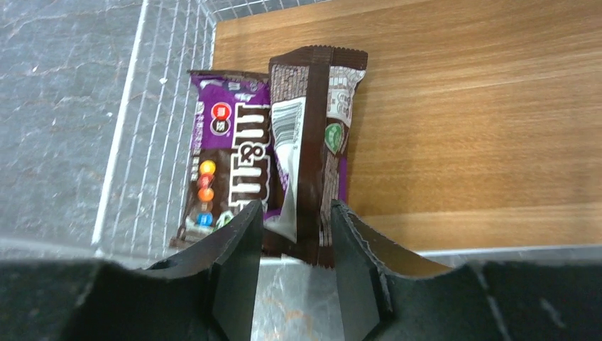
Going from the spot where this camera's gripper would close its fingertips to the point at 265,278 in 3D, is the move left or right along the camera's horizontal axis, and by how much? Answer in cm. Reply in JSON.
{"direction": "left", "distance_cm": 1.9}

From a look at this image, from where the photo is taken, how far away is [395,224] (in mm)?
172

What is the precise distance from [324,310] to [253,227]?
0.091 meters

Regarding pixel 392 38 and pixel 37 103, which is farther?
pixel 37 103

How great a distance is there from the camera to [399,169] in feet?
0.596

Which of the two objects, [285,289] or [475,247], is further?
[285,289]

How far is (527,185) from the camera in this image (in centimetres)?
16.4

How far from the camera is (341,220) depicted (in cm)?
11.3

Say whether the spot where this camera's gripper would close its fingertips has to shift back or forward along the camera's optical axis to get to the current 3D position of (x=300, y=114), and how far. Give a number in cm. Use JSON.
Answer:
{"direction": "forward", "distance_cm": 2.1}

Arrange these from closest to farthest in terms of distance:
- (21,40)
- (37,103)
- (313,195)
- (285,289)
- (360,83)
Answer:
1. (313,195)
2. (285,289)
3. (360,83)
4. (37,103)
5. (21,40)

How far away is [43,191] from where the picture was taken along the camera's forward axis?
0.252 metres

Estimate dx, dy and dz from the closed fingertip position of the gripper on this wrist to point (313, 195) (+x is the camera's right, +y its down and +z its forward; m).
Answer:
(0.009, -0.005, 0.011)

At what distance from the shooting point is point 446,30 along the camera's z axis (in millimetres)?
205

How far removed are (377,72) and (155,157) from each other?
17.7 cm

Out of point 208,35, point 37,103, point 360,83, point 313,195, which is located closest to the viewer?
point 313,195

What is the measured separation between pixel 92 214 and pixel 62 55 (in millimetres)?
184

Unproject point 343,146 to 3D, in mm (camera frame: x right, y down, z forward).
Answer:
(25, -14, 175)

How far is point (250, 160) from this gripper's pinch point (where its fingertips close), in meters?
0.046

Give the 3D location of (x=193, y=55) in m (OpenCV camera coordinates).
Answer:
(-0.092, -0.101, 0.265)

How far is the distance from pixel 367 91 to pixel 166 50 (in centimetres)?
18.9

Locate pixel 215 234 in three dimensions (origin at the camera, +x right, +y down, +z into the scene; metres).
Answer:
(-0.027, 0.020, 0.099)

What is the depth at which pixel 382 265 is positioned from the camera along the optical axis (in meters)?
0.073

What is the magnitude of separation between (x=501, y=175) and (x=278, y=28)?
0.186 m

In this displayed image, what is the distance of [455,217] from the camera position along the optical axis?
16.7 centimetres

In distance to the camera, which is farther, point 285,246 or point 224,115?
point 224,115

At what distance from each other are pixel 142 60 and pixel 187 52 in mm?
46

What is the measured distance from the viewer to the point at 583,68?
0.177 meters
